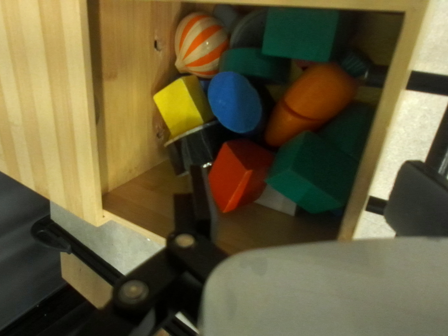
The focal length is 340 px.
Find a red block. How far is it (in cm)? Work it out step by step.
Pixel: (237, 177)
Endpoints: (221, 211), (254, 142)
Apparent span = √((254 − 221)² + (211 − 142)²) = 76 px
True span ≈ 5.4 cm
Depth = focal length × true span ÷ apparent span = 340 × 5.4 ÷ 76 = 24.2 cm
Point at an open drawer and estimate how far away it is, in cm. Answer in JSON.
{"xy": [381, 133], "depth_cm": 13.4}
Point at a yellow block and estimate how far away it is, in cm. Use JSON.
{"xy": [183, 105], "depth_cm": 26.2}
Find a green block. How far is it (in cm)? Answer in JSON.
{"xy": [311, 171], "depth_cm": 20.2}
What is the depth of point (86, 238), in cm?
59.1
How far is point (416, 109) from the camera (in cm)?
24.3
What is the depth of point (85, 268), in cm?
63.7
